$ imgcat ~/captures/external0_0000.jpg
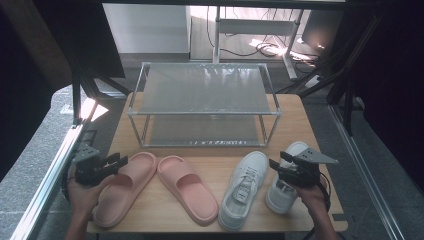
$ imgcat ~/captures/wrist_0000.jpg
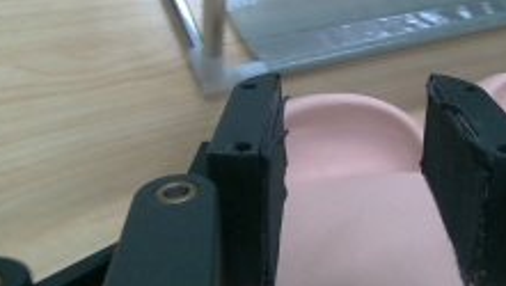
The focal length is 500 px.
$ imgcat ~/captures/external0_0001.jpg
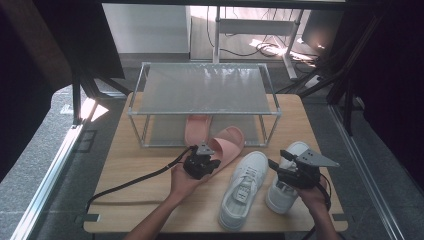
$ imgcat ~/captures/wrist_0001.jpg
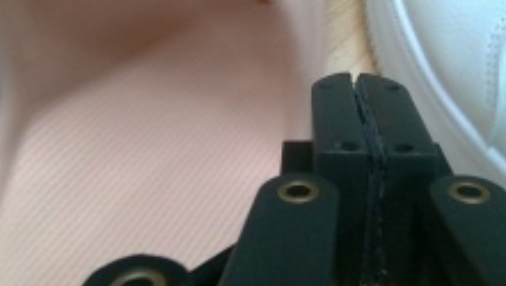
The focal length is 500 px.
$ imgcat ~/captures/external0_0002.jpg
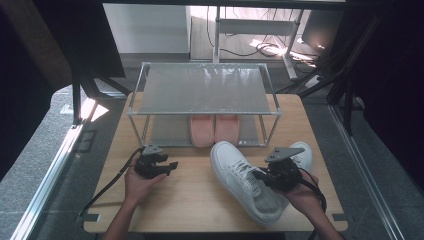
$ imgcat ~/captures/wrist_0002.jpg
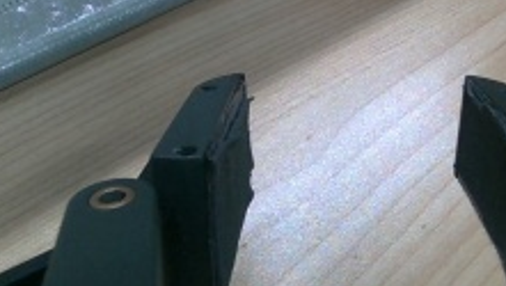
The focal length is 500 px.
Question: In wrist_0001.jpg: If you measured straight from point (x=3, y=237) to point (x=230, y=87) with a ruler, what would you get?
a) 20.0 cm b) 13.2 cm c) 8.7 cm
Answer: c) 8.7 cm

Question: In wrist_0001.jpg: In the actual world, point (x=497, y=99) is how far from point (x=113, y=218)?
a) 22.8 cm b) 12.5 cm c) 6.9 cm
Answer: b) 12.5 cm

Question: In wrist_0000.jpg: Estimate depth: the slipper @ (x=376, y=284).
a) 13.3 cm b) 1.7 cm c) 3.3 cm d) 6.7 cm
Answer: a) 13.3 cm

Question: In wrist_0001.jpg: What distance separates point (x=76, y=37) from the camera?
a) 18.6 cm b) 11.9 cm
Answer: a) 18.6 cm

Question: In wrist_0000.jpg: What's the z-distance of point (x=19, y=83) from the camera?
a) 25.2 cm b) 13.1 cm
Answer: a) 25.2 cm

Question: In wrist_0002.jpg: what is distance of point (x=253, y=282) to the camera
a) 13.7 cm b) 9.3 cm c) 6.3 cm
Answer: a) 13.7 cm

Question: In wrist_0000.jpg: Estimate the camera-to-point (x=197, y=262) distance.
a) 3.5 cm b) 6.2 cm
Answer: b) 6.2 cm

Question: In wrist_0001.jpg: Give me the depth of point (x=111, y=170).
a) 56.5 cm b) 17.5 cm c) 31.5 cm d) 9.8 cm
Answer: b) 17.5 cm

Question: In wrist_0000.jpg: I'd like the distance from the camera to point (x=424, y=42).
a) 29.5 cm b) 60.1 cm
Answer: a) 29.5 cm

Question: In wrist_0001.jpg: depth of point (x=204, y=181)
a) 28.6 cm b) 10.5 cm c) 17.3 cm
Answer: c) 17.3 cm

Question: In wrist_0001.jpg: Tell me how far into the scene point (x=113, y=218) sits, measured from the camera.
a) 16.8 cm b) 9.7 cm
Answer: a) 16.8 cm

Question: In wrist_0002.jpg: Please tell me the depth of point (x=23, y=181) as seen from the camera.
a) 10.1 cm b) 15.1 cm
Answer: b) 15.1 cm

